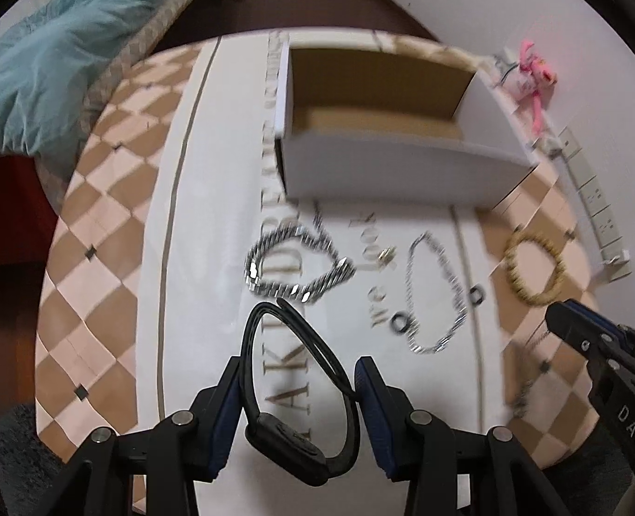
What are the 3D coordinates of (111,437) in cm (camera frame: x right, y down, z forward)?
(-5.8, 4.9, 5.3)

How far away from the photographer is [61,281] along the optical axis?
0.19 meters

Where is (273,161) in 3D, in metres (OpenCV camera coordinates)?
(-0.038, -0.087, 0.244)

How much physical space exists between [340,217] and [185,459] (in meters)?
0.20

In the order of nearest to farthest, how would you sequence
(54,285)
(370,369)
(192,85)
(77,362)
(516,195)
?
(370,369) < (77,362) < (54,285) < (516,195) < (192,85)

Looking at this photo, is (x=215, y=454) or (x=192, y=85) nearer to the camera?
(x=215, y=454)

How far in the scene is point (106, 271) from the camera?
0.653 ft

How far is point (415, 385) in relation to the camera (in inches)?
7.09

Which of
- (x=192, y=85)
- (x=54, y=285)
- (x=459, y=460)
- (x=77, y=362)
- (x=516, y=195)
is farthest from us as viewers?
(x=192, y=85)

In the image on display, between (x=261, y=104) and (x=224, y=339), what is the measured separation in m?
0.24

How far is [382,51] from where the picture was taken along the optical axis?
0.767ft

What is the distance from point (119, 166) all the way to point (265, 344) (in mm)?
248

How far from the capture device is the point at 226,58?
0.32 m

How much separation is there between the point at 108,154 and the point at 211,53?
0.22m

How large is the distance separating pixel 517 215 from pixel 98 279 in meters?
0.40

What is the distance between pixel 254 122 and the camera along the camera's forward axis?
0.26m

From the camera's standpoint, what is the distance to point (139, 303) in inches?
7.54

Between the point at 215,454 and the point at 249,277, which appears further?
the point at 249,277

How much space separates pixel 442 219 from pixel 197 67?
0.37 meters

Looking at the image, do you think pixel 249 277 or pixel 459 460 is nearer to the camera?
pixel 459 460

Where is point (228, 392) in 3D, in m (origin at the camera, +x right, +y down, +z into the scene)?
(-0.031, 0.046, 0.087)

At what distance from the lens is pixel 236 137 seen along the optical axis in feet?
0.83

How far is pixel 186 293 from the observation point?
19.7 centimetres
